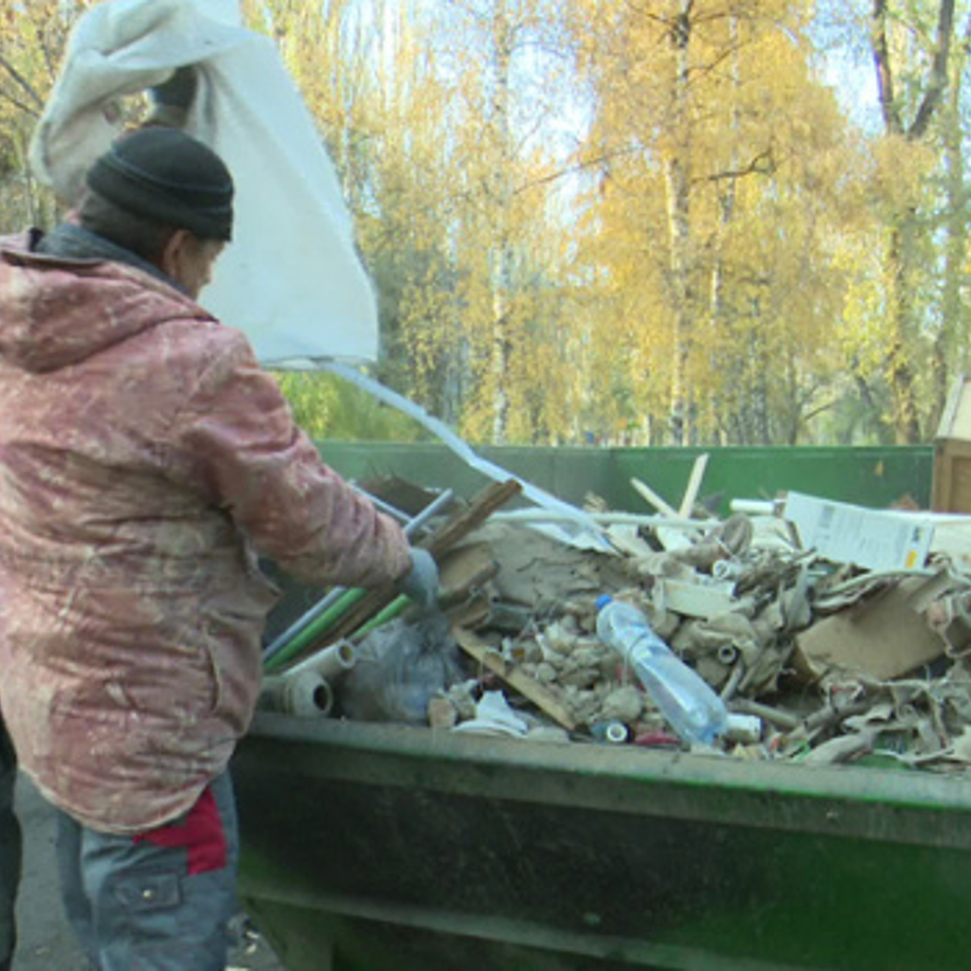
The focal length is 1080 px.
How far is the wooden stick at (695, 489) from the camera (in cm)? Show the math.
Edge pixels: (704, 453), (683, 518)
Actual size ≈ 32.2 cm
Size in the image = sqrt((704 - 683)^2 + (518 - 453)^2) = 68 px
Distance = focal length * actual size / size in the image = 1080 * 32.2 / 68 = 511.4 cm
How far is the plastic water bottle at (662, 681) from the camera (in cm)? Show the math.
Edge pixels: (600, 597), (718, 742)
Actual size ≈ 36.2 cm
Size in the image = sqrt((718 - 600)^2 + (742 - 597)^2) = 187 px
Distance = focal length * actual size / size in the image = 1080 * 36.2 / 187 = 209.1 cm
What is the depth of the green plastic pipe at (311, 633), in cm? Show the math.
Edge pixels: (266, 673), (362, 589)
Actual size ≈ 25.8 cm
Size in the image = sqrt((362 - 266)^2 + (673 - 589)^2) = 128 px
Distance = focal length * actual size / size in the image = 1080 * 25.8 / 128 = 217.7 cm
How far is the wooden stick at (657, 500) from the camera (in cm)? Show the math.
Edge pixels: (630, 478), (675, 518)
Actual size ≈ 27.7 cm
Size in the image = sqrt((675 - 630)^2 + (518 - 478)^2) = 60 px
Distance = focal length * actual size / size in the image = 1080 * 27.7 / 60 = 498.6 cm
